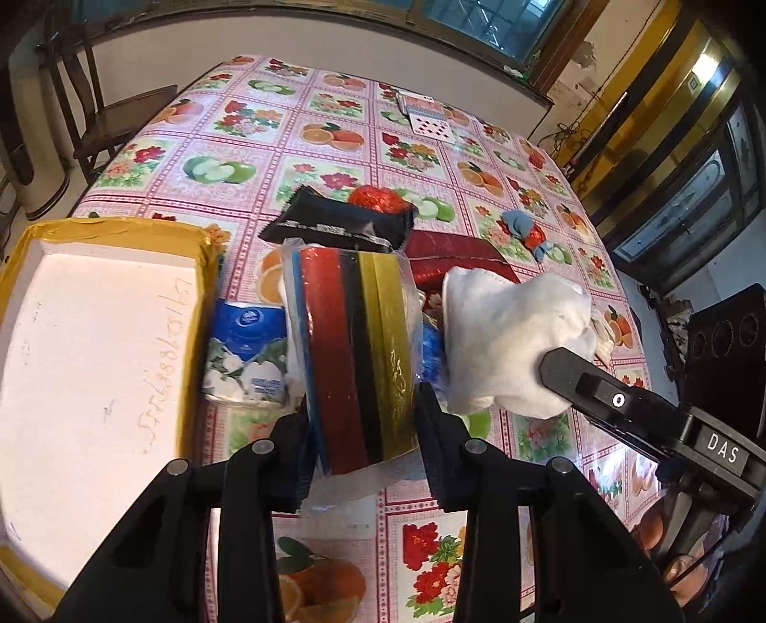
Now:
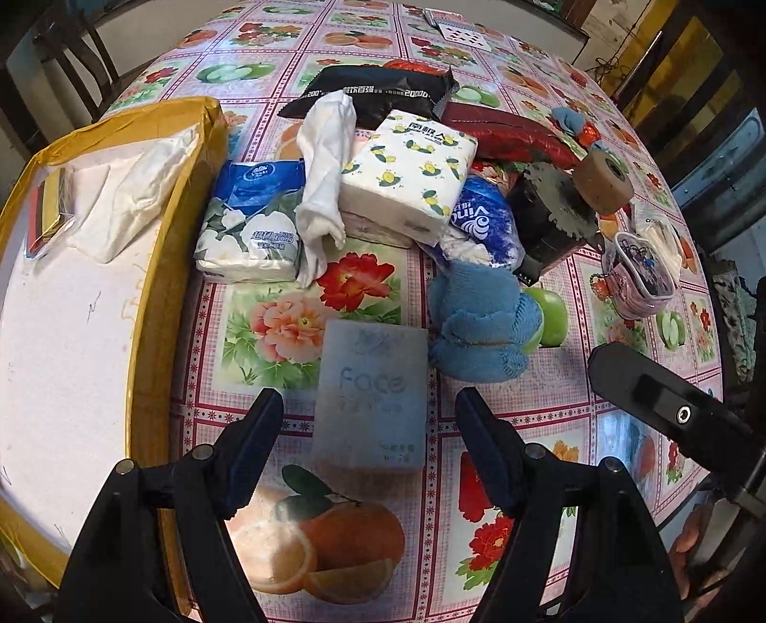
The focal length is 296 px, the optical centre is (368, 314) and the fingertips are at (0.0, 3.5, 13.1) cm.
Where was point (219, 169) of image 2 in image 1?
[214, 305]
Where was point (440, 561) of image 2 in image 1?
[392, 597]
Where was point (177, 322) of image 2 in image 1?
[191, 437]
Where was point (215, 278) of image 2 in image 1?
[218, 404]
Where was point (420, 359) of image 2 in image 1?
[373, 468]
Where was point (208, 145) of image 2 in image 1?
[205, 286]
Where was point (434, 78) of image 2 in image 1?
[395, 219]
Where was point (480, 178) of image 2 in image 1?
[425, 322]
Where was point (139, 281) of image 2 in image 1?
[152, 397]
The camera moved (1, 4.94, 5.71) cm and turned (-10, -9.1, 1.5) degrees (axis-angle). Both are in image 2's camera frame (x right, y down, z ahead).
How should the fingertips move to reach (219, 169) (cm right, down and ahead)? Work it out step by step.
Same point in image 1: (214, 305)
Lens distortion: too large to triangulate
Depth: about 15.2 cm
Right of the camera: about -9.3 cm
Down from the camera: about -9.1 cm
From the fingertips = (right, down, depth) - fingertips = (-9.3, -9.1, 15.2) - (0.0, 3.5, 13.1) = (-9.3, -12.6, 2.1) cm
Between the fingers? no
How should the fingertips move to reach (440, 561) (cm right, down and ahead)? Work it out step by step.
Same point in image 1: (392, 597)
Lens distortion: too large to triangulate
Depth: about 11.3 cm
Right of the camera: about 3.9 cm
Down from the camera: about 13.2 cm
From the fingertips = (right, down, depth) - fingertips = (3.9, 13.2, 11.3) - (0.0, 3.5, 13.1) = (3.9, 9.7, -1.8) cm
Between the fingers? no
